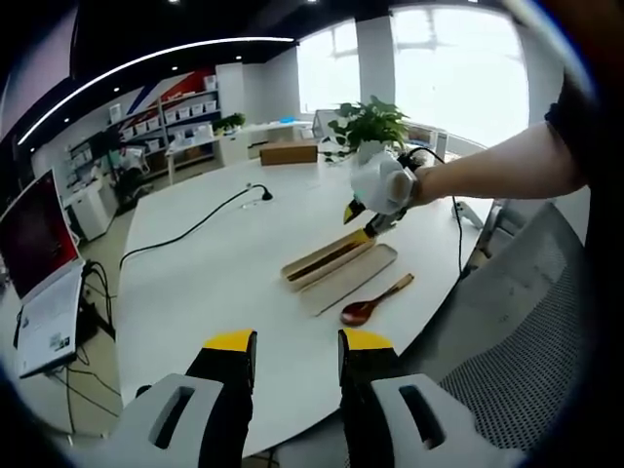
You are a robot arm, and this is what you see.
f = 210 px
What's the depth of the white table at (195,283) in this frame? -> 15.5 in or so.
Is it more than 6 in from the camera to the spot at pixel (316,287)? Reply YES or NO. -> YES.
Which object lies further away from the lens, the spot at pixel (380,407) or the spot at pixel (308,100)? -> Probably the spot at pixel (308,100).
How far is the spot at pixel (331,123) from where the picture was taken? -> The spot at pixel (331,123) sits about 38.7 in away.
